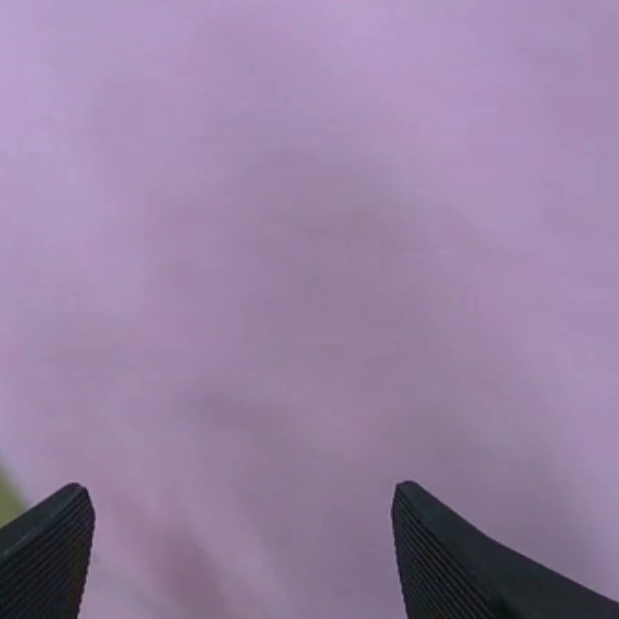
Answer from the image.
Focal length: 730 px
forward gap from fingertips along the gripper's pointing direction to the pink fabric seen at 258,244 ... 7.8 centimetres.
